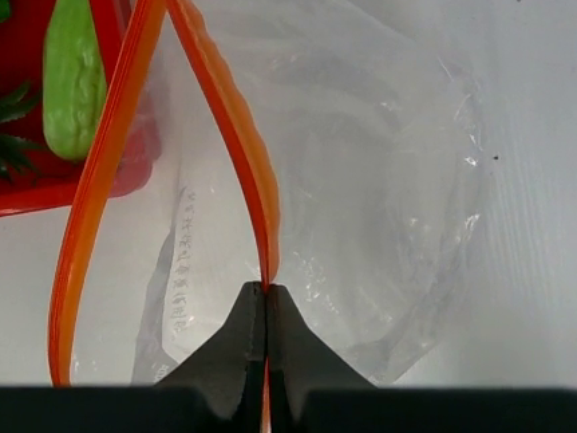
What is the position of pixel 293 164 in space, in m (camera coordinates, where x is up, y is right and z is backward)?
(0.036, 0.004, -0.367)

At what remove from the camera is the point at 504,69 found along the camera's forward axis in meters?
0.341

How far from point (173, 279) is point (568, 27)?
1.035ft

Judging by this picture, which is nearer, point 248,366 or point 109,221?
point 248,366

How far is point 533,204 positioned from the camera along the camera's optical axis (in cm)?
35.3

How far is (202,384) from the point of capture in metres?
0.078

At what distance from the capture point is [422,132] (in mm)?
354

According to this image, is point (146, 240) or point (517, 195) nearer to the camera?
point (517, 195)

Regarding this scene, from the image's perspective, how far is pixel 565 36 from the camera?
0.334 meters

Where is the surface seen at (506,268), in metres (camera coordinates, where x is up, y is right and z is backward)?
(-0.036, 0.149, -0.362)

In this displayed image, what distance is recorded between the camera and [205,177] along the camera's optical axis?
0.376m

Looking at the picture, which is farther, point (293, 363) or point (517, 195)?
point (517, 195)

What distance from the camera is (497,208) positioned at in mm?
357

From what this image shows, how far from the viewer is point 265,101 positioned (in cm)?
36.2

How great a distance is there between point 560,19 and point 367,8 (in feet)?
0.393

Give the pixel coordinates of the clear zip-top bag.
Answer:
[374, 168]

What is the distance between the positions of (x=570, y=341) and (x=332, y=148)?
21.3cm

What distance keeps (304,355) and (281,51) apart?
0.973 ft
